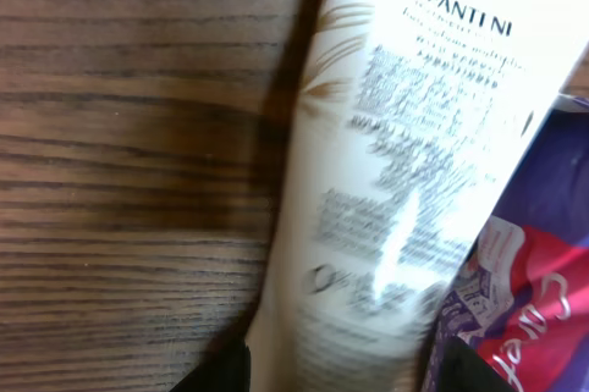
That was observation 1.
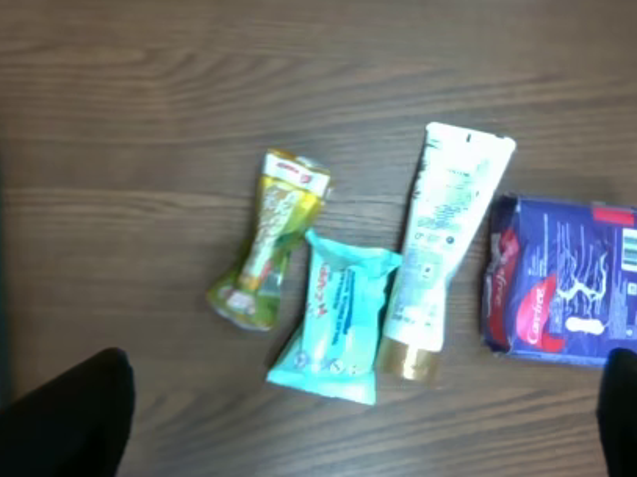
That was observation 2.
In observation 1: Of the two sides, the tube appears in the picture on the right.
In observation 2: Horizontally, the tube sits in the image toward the right.
